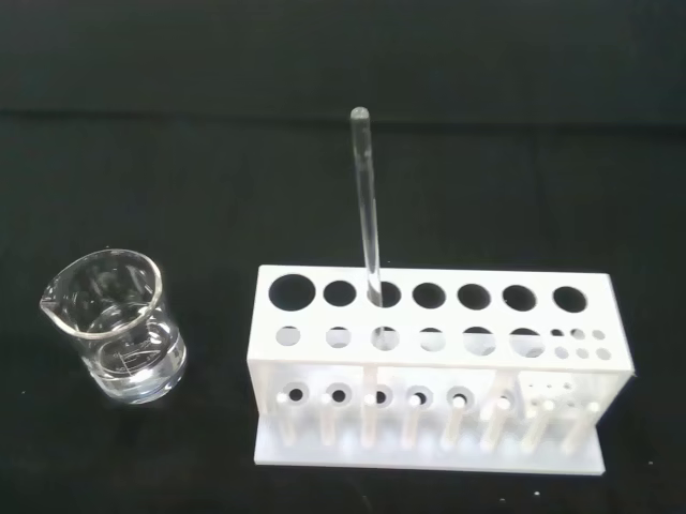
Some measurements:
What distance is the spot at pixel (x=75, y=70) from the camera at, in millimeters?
694 millimeters

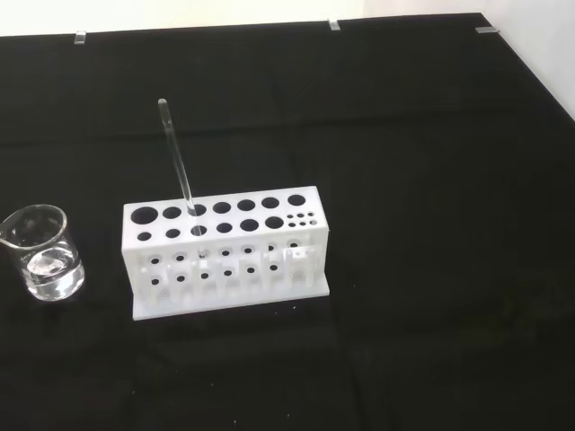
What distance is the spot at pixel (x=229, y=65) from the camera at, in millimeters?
1017 millimeters

